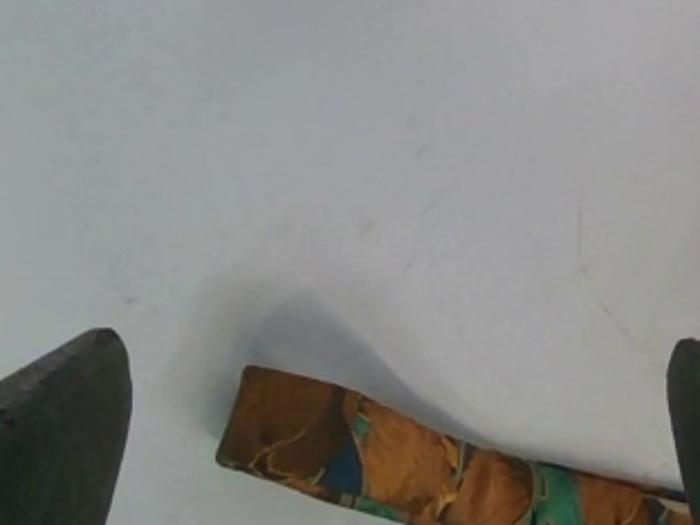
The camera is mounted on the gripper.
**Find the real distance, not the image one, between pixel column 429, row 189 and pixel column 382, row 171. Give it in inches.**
0.8 inches

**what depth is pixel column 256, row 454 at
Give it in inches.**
12.2 inches

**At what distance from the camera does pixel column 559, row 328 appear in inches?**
15.9 inches

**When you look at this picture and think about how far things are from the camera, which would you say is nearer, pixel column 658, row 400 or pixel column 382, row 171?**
pixel column 382, row 171

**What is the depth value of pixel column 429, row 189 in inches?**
14.9 inches

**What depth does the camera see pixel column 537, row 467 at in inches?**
15.0 inches

